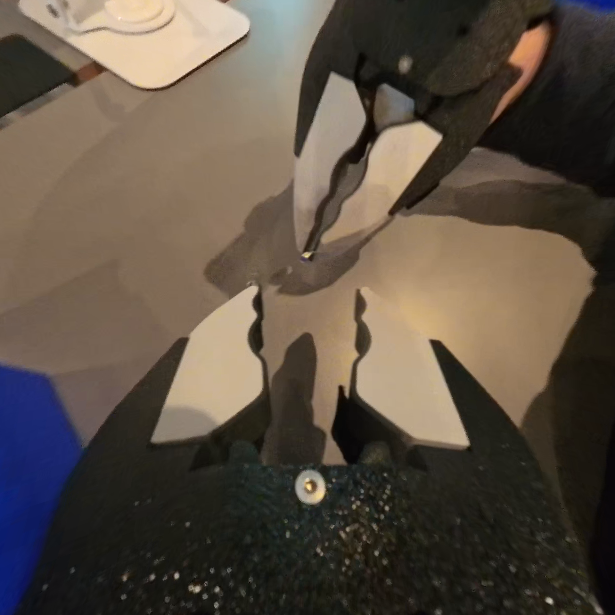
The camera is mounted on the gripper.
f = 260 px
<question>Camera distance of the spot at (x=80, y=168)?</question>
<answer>approx. 232 millimetres</answer>
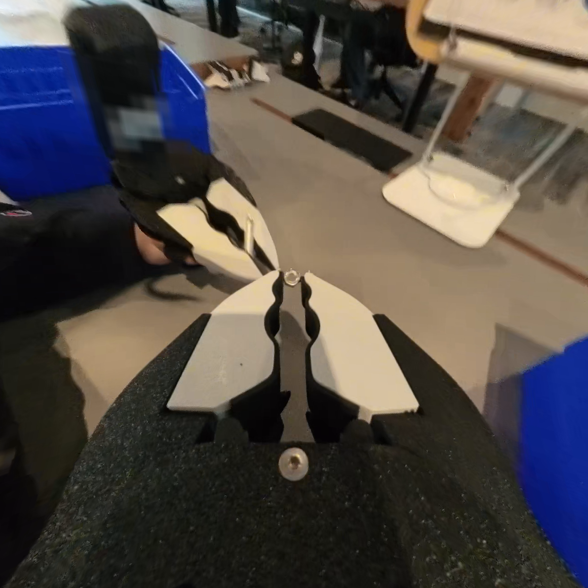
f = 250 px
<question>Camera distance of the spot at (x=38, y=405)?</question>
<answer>approx. 199 millimetres</answer>
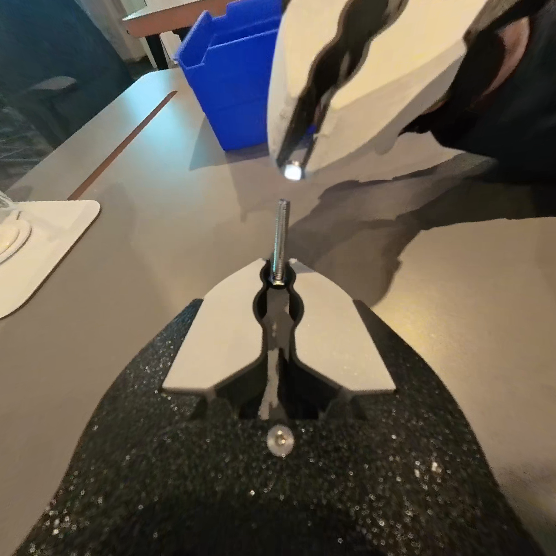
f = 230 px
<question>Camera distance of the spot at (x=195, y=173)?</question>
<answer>approx. 305 millimetres</answer>
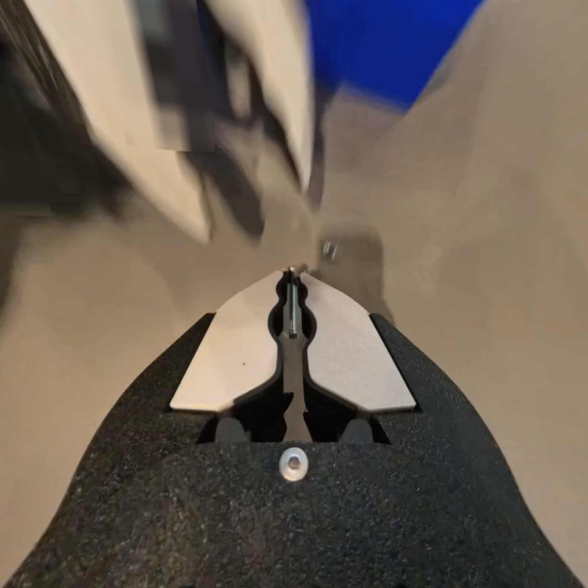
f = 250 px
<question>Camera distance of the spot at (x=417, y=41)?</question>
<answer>approx. 162 millimetres</answer>
